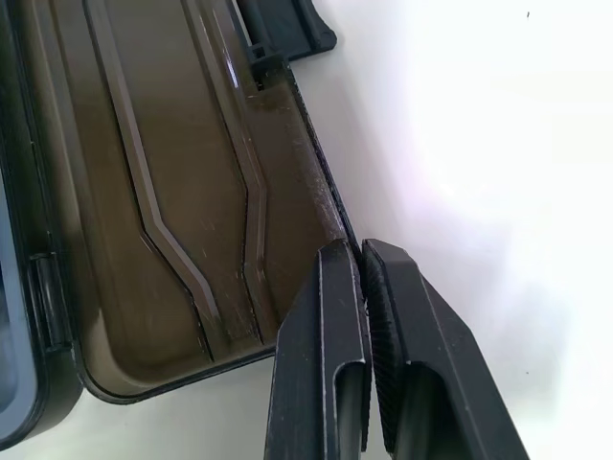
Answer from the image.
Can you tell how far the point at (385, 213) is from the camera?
0.116 m
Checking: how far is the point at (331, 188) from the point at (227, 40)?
0.059 m
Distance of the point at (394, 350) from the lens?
0.061 m
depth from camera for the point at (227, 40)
0.119 m
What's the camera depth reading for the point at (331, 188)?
0.106 m
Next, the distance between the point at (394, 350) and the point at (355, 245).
0.040 m
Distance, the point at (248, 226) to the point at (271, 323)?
0.027 m
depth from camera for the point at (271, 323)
0.098 m
